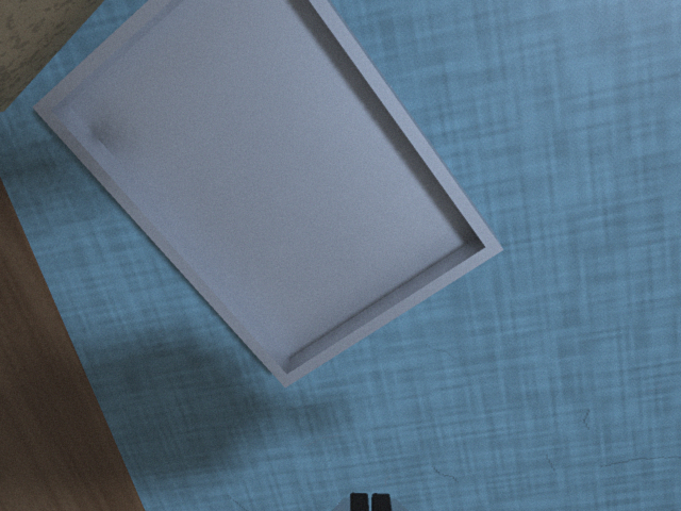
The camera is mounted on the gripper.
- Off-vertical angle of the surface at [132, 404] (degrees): 90°
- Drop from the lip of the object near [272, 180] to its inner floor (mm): 13 millimetres
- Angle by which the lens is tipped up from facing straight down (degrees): 22°
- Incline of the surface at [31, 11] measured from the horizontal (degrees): 90°
